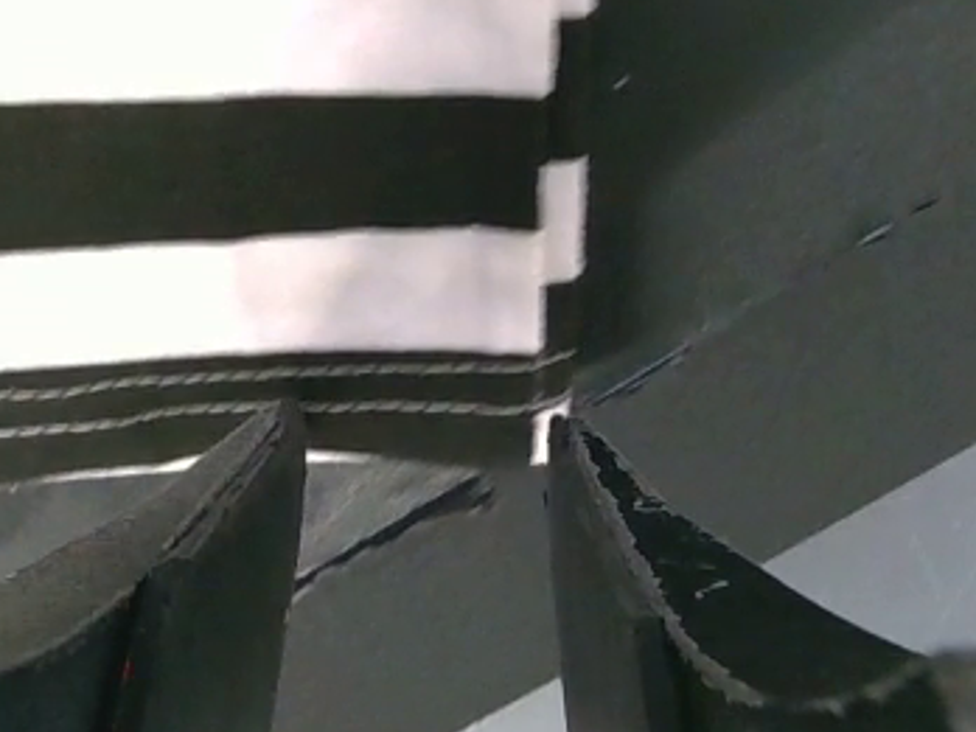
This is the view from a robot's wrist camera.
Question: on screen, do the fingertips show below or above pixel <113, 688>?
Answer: above

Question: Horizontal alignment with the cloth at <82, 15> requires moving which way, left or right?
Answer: left

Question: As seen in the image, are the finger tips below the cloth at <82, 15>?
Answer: yes

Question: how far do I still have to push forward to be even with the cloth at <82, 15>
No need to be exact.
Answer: 1 inch

